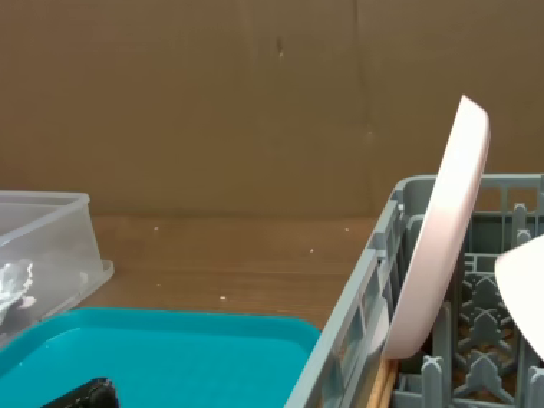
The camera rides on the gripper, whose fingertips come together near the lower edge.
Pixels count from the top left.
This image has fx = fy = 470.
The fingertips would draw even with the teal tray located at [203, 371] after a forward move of 23.5 cm.
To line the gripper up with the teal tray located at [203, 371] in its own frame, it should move 11.7 cm left and 19.7 cm down.
